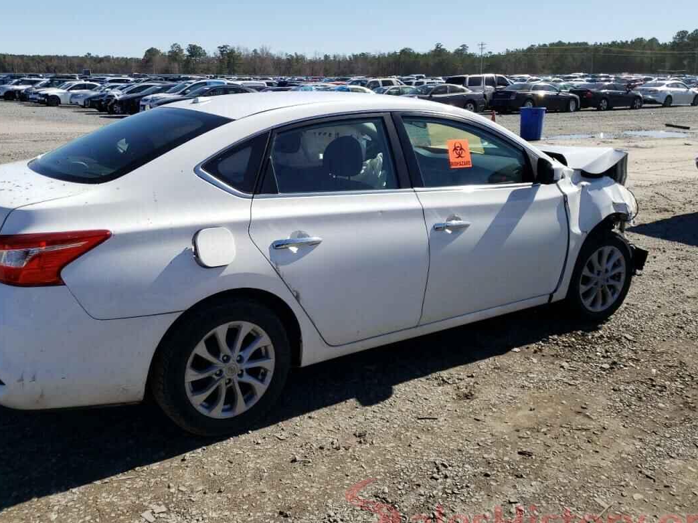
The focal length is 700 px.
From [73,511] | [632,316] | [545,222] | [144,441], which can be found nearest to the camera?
[73,511]

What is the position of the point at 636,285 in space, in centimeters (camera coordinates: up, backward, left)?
(-21, -640, -257)

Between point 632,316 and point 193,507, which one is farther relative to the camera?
point 632,316

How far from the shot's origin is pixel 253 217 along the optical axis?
137 inches

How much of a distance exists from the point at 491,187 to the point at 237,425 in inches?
85.1

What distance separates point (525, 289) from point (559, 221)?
0.52 metres

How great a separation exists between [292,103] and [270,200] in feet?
2.23

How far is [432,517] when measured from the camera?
121 inches

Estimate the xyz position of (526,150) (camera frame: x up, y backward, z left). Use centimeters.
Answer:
(74, -472, -118)

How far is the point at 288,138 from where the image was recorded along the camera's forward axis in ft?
12.4

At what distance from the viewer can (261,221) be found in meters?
3.48

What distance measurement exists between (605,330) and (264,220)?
9.91ft

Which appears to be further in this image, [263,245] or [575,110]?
[575,110]

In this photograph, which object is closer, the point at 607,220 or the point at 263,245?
the point at 263,245

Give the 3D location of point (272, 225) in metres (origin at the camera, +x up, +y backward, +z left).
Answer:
(0.18, -3.51, 0.38)

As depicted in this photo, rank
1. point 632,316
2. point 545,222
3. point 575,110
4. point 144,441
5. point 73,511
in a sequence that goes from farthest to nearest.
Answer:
point 575,110
point 632,316
point 545,222
point 144,441
point 73,511

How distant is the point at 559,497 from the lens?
3249 mm

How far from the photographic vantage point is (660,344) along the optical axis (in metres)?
5.08

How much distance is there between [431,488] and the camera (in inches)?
129

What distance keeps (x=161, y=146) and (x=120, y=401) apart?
4.20ft

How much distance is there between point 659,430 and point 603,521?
1007 millimetres

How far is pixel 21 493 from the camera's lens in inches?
123

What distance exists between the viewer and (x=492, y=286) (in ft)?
14.8
